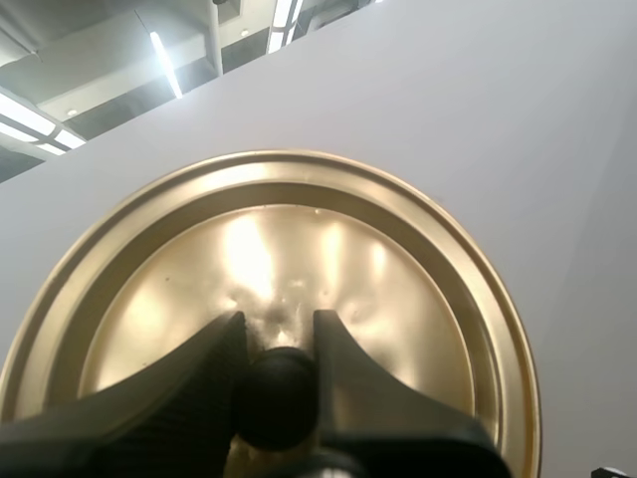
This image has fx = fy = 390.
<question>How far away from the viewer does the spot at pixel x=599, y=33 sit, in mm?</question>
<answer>493 mm</answer>
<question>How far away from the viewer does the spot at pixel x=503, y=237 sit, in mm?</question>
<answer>462 mm</answer>
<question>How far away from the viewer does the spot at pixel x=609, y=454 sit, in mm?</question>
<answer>520 mm</answer>
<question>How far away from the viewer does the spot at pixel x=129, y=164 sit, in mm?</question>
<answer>359 mm</answer>
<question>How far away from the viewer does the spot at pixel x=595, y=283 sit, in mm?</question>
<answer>501 mm</answer>
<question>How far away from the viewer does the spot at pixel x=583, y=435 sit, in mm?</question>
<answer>509 mm</answer>
